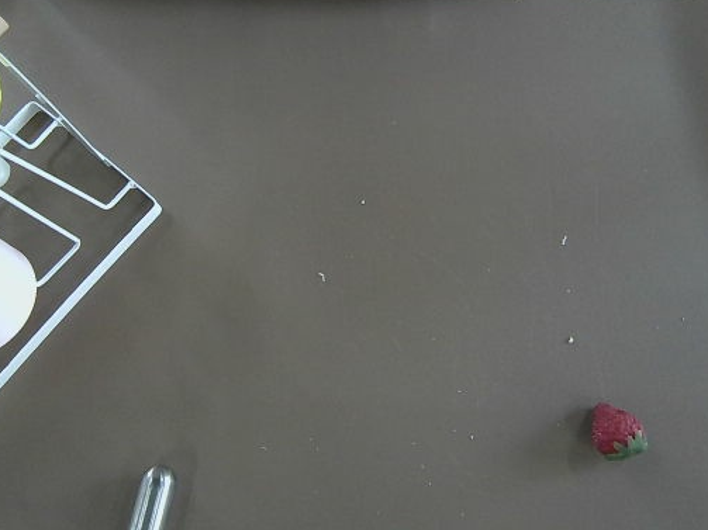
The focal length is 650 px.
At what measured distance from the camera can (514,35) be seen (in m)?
0.514

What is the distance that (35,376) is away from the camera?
44.8 cm

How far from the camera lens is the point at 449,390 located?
0.455 metres

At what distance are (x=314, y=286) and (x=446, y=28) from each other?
0.230 metres

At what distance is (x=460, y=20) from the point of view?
0.516 metres

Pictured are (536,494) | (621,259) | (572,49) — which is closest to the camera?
(536,494)

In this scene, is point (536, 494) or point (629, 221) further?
point (629, 221)

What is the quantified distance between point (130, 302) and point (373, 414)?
188mm

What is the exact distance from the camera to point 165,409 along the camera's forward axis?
0.446m

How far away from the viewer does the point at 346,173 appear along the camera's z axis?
1.594ft

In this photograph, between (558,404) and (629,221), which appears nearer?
(558,404)

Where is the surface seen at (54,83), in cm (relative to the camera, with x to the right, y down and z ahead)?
(-23.4, -14.2, 49.5)

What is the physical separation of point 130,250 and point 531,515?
32.9cm

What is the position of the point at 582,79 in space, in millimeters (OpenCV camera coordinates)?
(175, -143, 508)

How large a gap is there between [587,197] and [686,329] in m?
0.113

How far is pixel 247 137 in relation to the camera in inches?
19.30

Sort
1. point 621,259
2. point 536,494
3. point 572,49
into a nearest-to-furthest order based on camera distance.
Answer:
point 536,494, point 621,259, point 572,49

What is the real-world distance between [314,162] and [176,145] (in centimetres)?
10.6

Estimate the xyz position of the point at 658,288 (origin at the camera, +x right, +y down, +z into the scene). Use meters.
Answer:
(0.214, 0.017, 0.474)

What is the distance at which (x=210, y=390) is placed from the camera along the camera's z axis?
1.475 ft

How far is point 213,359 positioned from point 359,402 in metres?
0.106

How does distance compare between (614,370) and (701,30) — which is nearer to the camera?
(614,370)

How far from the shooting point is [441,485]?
44.1 cm
